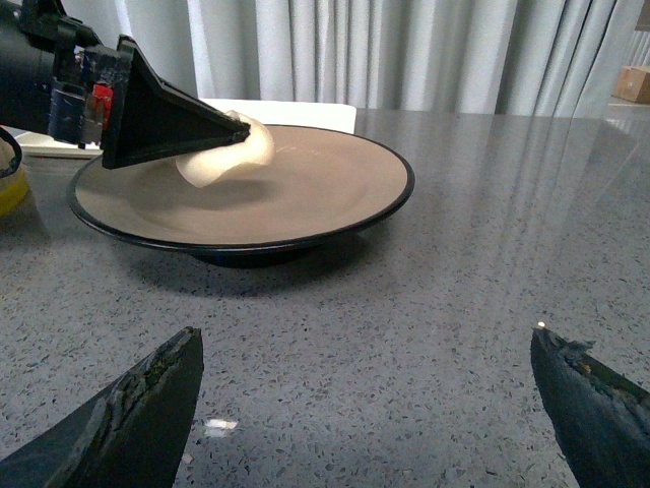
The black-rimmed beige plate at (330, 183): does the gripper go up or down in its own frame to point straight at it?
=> down
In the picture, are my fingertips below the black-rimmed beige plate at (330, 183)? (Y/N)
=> Y
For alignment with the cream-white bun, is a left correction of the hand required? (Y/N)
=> Y
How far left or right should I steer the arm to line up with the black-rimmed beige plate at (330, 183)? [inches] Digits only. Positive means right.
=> -0.2
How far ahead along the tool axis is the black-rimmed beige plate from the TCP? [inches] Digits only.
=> 8.9
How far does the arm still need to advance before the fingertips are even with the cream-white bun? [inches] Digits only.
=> 7.2
